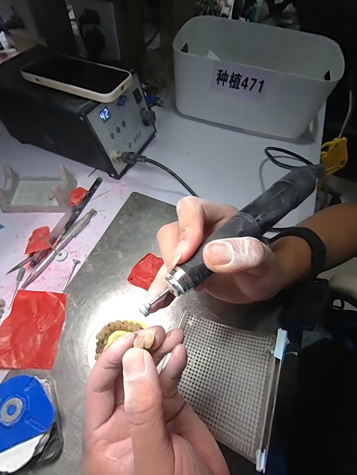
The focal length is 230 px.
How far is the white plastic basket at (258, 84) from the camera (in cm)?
46.9
